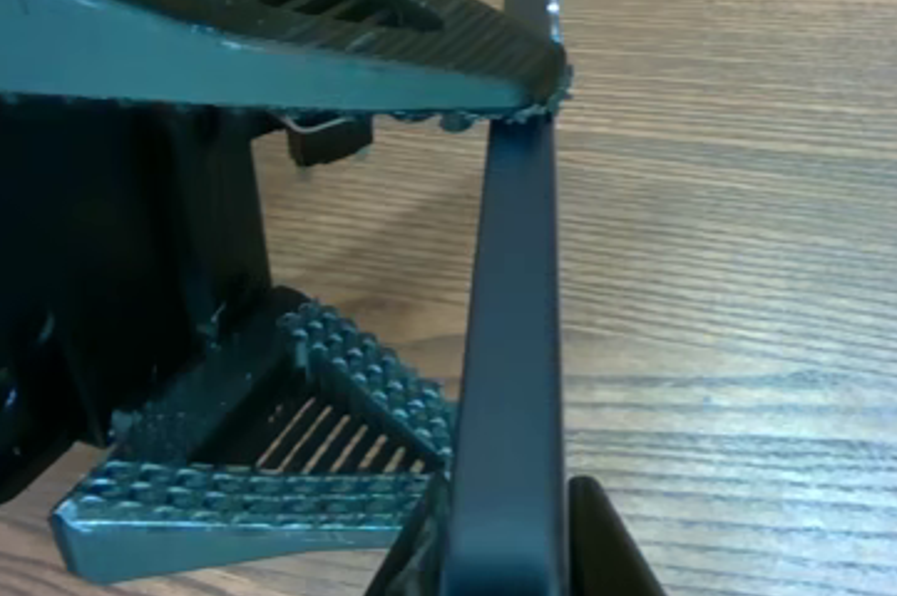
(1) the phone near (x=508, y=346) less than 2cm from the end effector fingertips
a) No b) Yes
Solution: a
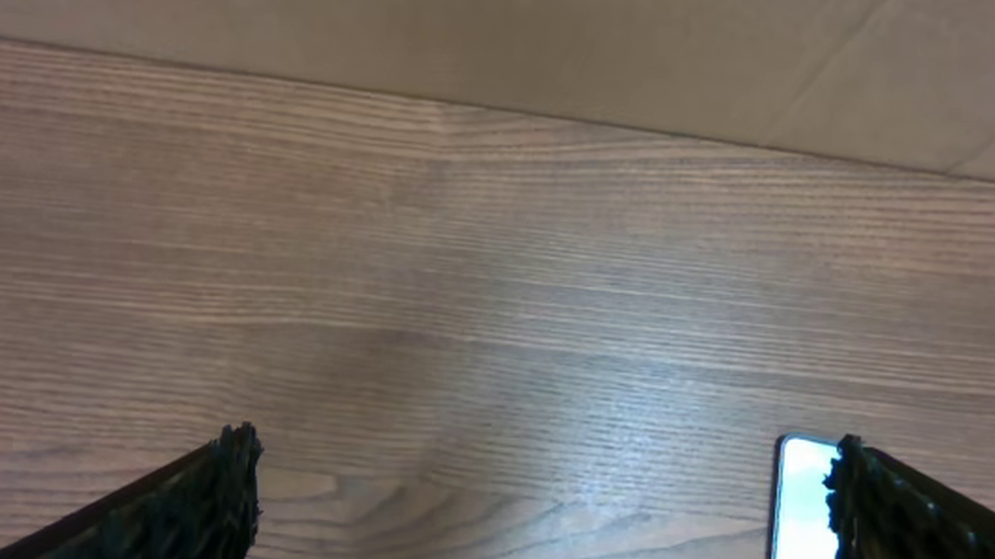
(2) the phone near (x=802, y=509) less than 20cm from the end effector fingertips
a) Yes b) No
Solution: b
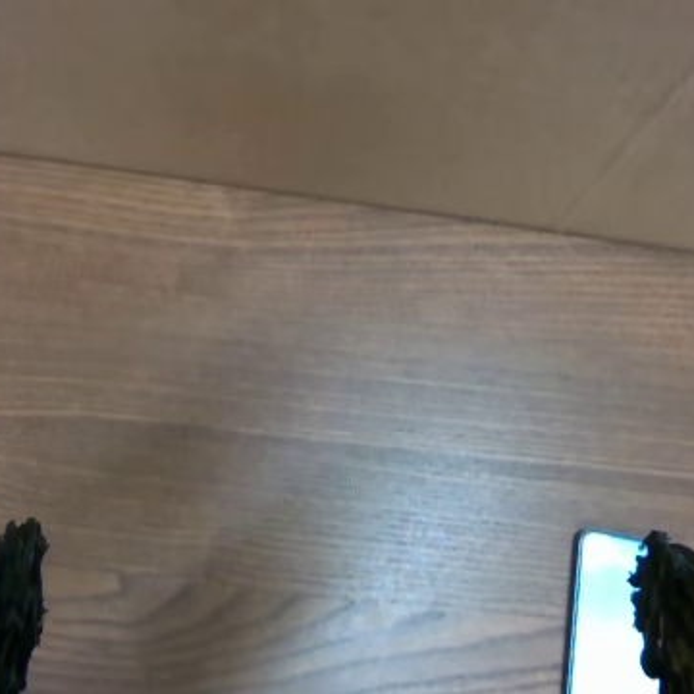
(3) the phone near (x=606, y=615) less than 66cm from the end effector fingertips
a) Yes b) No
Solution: a
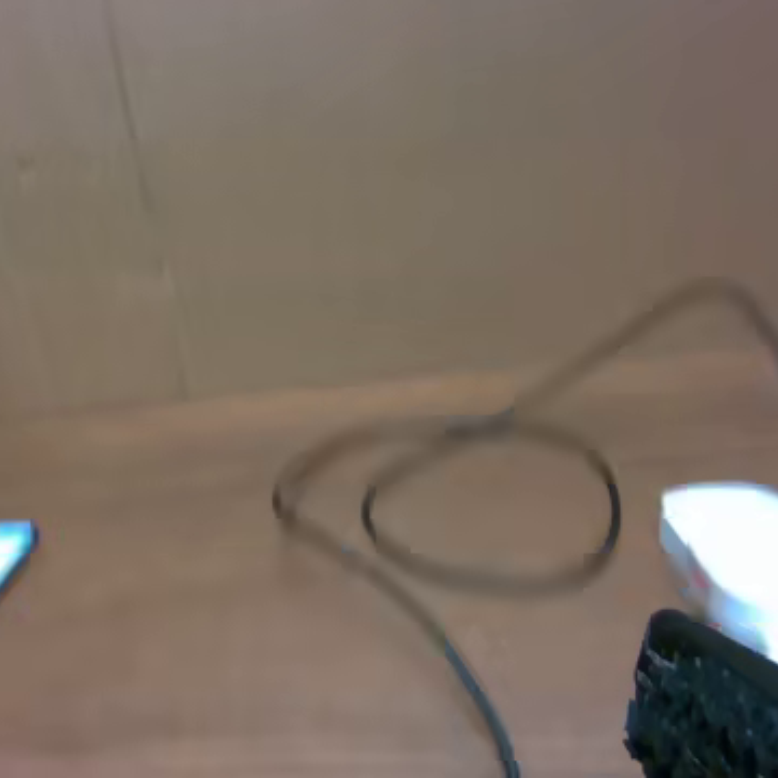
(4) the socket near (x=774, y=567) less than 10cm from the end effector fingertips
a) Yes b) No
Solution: b
